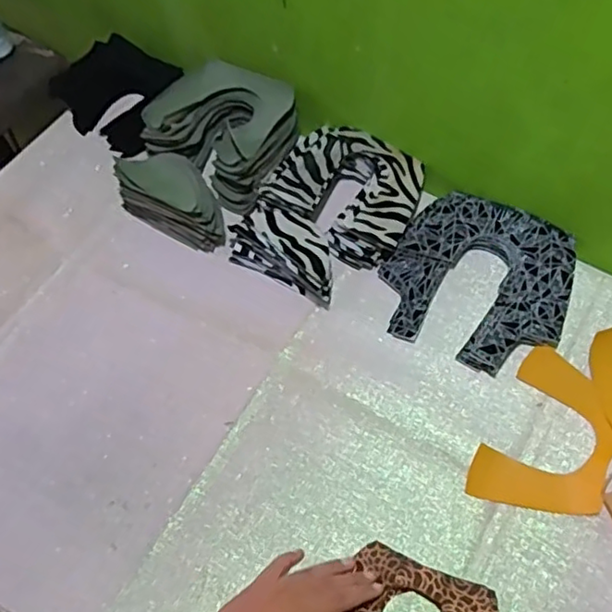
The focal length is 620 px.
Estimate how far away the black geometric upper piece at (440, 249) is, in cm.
66.5
